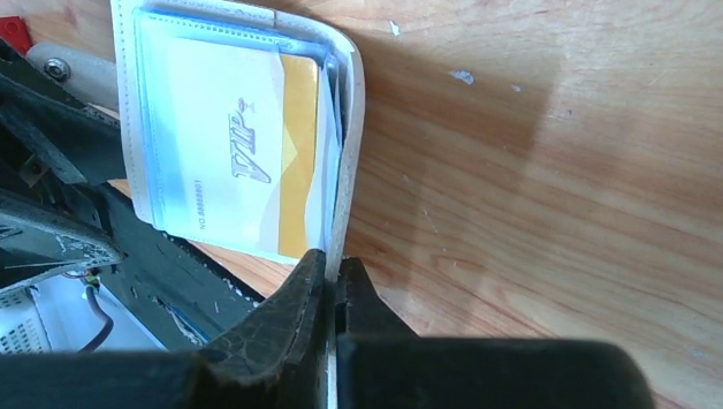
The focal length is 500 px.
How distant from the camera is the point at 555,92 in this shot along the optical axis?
0.121m

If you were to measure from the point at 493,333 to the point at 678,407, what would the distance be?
0.180 ft

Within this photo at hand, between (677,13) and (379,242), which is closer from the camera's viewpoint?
(677,13)

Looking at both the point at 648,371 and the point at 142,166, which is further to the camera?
the point at 142,166

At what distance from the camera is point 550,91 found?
0.122m

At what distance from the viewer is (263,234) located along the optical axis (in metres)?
0.190

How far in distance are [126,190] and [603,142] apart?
0.312 meters

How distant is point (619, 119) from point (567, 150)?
0.048ft

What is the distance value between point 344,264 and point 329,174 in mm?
43

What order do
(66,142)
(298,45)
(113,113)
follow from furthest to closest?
(113,113) → (66,142) → (298,45)

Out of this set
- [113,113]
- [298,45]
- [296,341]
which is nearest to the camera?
[296,341]

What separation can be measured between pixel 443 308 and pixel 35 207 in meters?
0.147

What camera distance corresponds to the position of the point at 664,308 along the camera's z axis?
122 mm

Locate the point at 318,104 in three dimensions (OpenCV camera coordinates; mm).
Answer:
(-14, -32, 156)

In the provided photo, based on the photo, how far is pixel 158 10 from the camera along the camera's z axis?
16.0 centimetres

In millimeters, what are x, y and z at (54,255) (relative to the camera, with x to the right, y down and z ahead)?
(-116, 19, 184)

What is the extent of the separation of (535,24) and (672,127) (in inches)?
1.52

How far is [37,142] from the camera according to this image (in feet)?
0.679

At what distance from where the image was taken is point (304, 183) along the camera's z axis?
6.77 inches

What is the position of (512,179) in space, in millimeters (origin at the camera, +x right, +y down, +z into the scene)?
(42, -7, 137)

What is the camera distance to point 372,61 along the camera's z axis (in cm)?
15.5

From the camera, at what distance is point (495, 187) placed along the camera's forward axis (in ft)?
0.466
